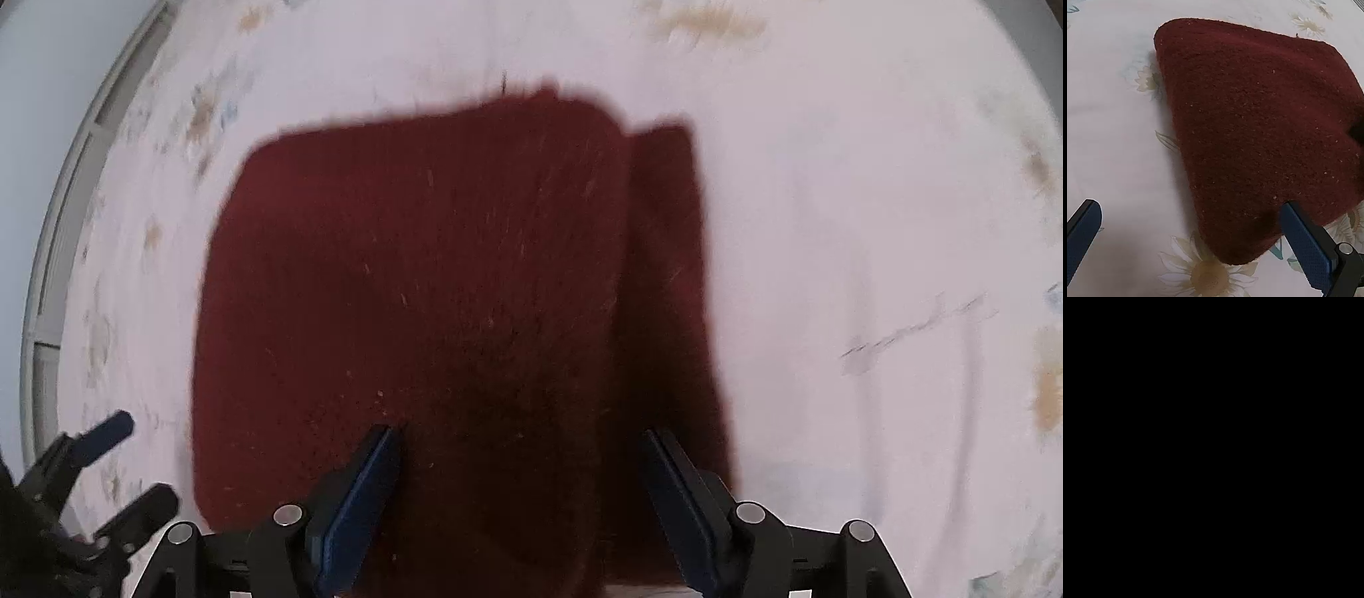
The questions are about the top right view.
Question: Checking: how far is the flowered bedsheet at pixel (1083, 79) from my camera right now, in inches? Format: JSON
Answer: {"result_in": 7.9}

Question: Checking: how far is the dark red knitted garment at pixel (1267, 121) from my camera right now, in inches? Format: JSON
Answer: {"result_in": 6.2}

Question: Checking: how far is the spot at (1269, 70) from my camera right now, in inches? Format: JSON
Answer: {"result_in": 7.1}

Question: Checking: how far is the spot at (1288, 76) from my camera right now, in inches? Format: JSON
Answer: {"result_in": 7.3}

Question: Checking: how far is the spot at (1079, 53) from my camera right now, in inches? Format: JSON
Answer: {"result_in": 8.2}

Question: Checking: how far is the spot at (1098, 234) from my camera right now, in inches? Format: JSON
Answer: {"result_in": 6.5}

